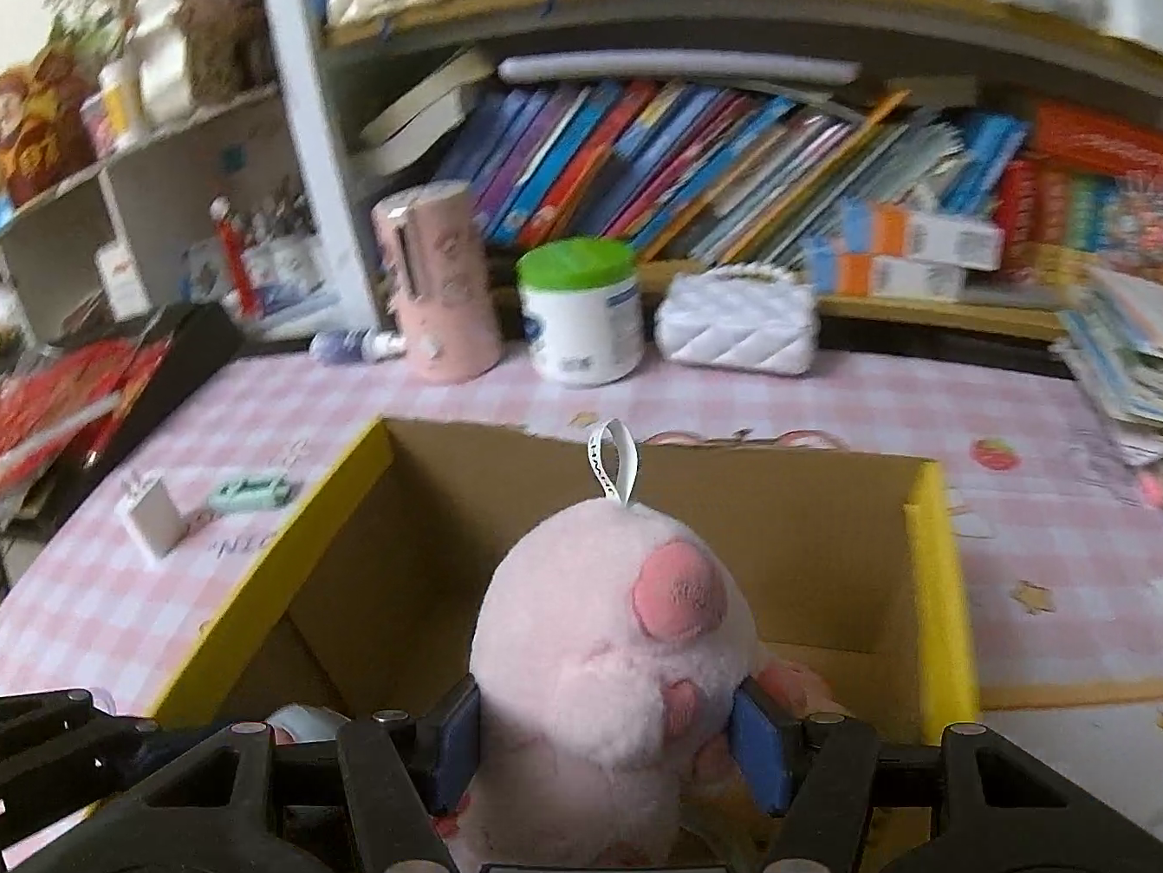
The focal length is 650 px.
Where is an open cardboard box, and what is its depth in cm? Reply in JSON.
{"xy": [940, 583], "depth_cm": 18.8}
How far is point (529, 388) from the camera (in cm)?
53.3
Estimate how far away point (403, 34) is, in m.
0.446
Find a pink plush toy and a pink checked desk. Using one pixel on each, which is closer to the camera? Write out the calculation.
Pink plush toy: at (612, 642), depth ≈ 11.1 cm
Pink checked desk: at (1062, 497), depth ≈ 37.5 cm
Depths: 11.1 < 37.5
Closer to the camera: pink plush toy
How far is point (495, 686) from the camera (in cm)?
12.0
